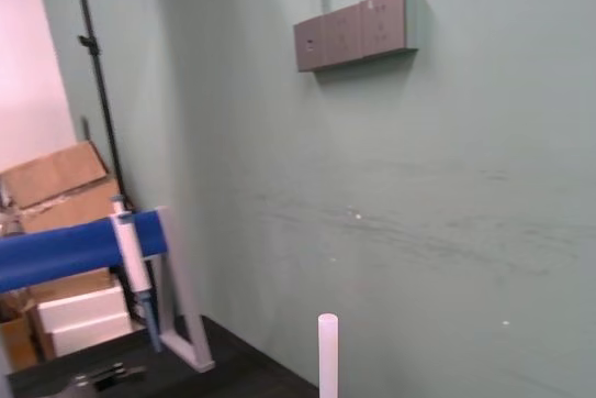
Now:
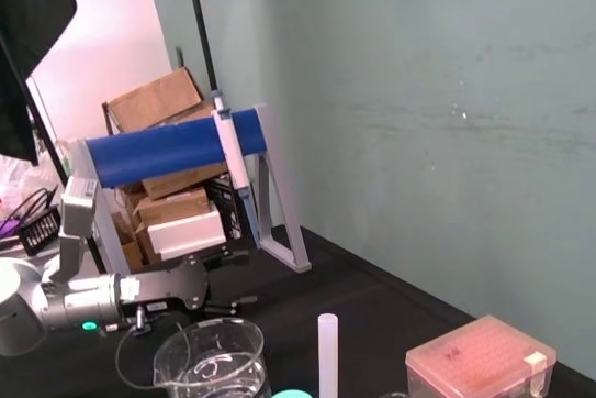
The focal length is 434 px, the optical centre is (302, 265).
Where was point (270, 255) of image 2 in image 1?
[172, 352]
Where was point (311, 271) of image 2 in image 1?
[213, 370]
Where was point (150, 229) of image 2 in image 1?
[42, 306]
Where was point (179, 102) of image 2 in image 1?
[81, 175]
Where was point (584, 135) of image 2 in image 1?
[457, 244]
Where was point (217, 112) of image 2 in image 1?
[117, 217]
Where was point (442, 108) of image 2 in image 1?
[339, 207]
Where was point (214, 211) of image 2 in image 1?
[116, 287]
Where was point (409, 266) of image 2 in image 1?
[314, 350]
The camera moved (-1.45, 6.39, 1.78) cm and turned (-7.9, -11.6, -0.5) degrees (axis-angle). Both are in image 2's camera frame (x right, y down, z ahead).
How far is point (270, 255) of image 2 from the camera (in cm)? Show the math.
Match in image 1: (172, 352)
Lens distortion: small
Without the rotation = (172, 352) rotated by (7.9, 11.6, 0.5) degrees = (265, 288)
Parallax in y = 288 − 255 = 33 px
Pixels from centre = 288 − 265 = 23 px
Depth = (focal length × move down − pixels from centre × move ahead) ÷ parallax = (434 × 6.39 − 23 × 1.78) ÷ 33 = (2773.26 − 40.94) ÷ 33 = 2732.32 ÷ 33 = 82.8 cm
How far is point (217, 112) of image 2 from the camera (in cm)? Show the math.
Match in image 1: (117, 217)
Lens distortion: small
Without the rotation = (117, 217) rotated by (7.9, 11.6, 0.5) degrees = (211, 159)
Parallax in y = 159 − 112 = 47 px
Pixels from centre = 159 − 265 = -106 px
Depth = (focal length × move down − pixels from centre × move ahead) ÷ parallax = (434 × 6.39 − (-106) × 1.78) ÷ 47 = (2773.26 − (-188.68)) ÷ 47 = 2961.94 ÷ 47 = 63.0 cm
